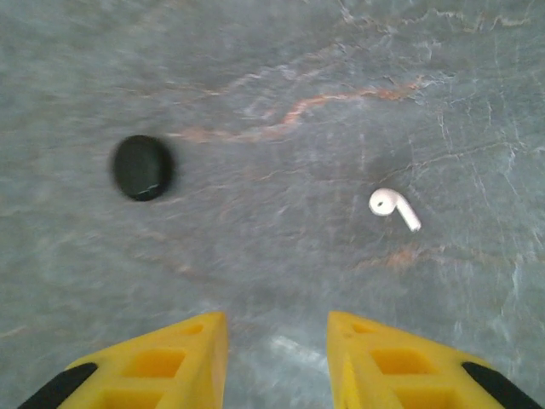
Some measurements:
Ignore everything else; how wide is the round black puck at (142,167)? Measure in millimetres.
I'd put it at 47 millimetres.
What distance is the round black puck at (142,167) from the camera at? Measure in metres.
It's 0.238 metres away.
